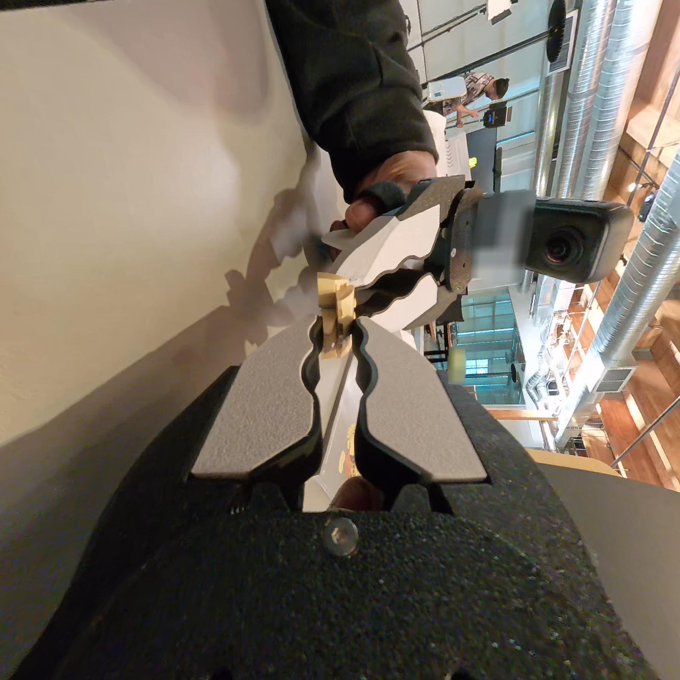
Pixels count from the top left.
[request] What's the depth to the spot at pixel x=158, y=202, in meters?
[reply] 0.118 metres
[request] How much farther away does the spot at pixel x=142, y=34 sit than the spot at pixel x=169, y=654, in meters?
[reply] 0.081 metres
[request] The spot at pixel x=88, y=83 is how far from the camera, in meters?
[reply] 0.098 metres
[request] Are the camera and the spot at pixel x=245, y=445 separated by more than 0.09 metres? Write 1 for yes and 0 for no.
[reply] 0
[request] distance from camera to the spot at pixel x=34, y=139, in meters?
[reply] 0.084 metres
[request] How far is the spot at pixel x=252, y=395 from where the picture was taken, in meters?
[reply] 0.083 metres
